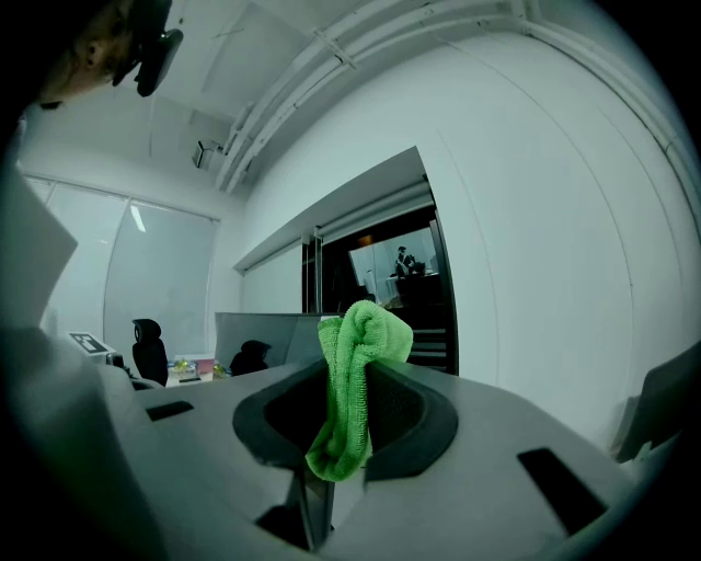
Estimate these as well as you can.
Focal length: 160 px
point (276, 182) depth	131.0 centimetres
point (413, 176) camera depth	64.6 centimetres
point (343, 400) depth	9.0 centimetres
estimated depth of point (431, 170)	45.8 centimetres
